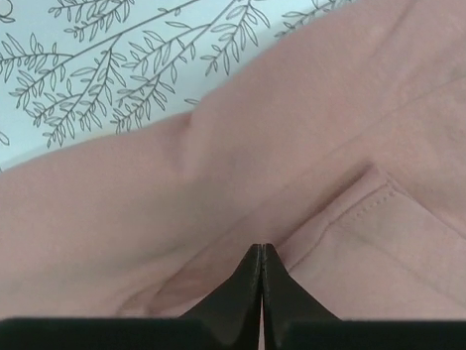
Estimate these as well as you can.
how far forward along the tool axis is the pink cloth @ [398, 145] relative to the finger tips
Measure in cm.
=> about 4.3 cm
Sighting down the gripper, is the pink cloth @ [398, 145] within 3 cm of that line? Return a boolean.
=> false
